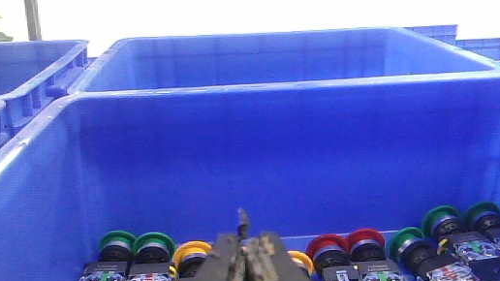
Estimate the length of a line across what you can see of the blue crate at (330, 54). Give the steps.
Physical size: about 42.3 cm
Edge pixels: (90, 66), (459, 50)
Apparent size = sqrt((459 - 90)^2 + (66 - 50)^2) = 369 px
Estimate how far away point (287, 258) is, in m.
0.108
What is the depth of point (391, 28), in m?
0.721
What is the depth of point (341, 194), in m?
0.465
